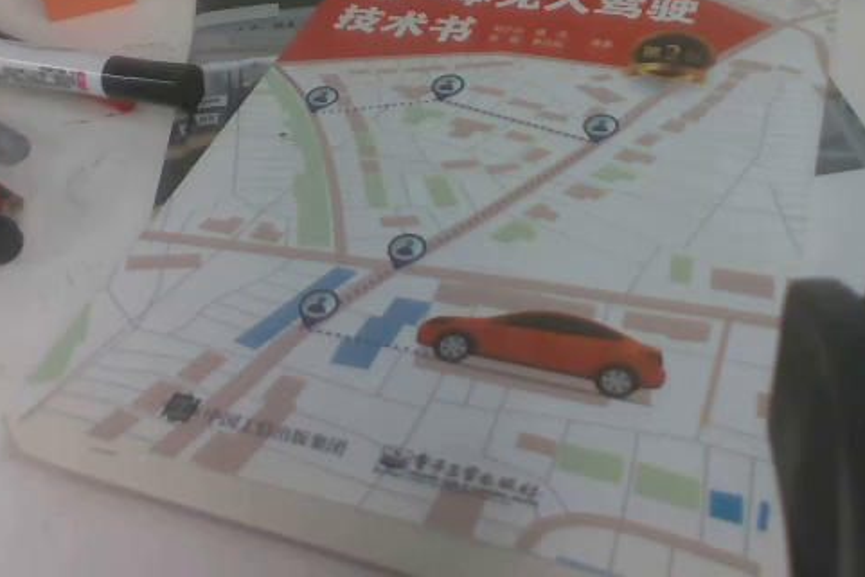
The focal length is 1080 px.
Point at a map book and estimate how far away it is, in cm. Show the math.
Pixel: (446, 317)
Endpoints: (154, 220), (784, 282)
Apparent size = sqrt((784 - 154)^2 + (282 - 220)^2) = 633 px
Real size ≈ 17.7 cm
Distance from the camera = focal length * real size / apparent size = 1080 * 17.7 / 633 = 30.2 cm
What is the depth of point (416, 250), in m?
0.296
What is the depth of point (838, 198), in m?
0.315
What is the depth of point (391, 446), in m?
0.249
